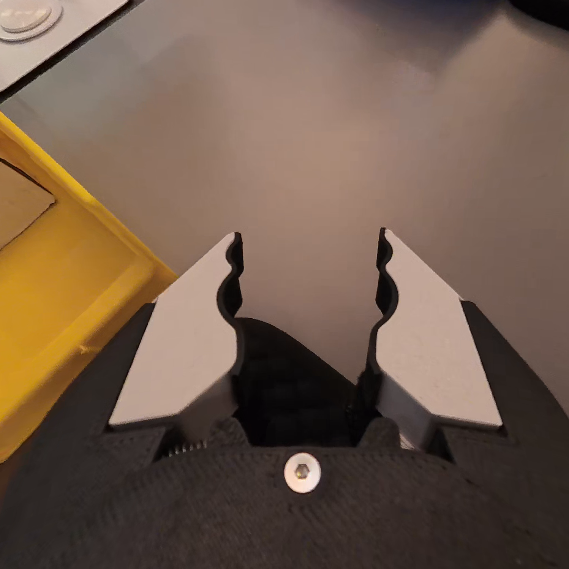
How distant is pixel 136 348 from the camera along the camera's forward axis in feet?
0.270

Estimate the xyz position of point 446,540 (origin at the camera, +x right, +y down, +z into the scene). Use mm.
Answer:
(23, 36, 44)

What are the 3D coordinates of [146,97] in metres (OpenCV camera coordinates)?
(-0.141, -0.197, 0.317)

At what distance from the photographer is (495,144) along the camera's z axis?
0.232 metres

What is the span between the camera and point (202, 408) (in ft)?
0.231

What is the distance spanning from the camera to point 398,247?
112mm

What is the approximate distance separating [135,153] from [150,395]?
11.47 inches

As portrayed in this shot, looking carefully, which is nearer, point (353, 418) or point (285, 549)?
point (285, 549)

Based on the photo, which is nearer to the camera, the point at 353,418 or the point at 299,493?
the point at 299,493

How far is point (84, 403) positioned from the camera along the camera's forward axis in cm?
7.1

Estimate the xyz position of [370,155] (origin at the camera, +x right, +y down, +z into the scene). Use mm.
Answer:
(76, -113, 251)

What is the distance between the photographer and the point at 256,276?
9.32 inches

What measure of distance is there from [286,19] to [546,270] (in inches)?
14.28

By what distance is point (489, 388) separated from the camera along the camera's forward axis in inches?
2.55

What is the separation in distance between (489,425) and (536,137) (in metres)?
0.283

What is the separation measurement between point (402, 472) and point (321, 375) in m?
0.147

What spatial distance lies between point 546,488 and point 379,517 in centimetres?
3.0

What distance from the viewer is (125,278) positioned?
7.66 inches

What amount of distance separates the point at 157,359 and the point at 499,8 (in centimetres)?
44.2

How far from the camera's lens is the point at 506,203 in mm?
216
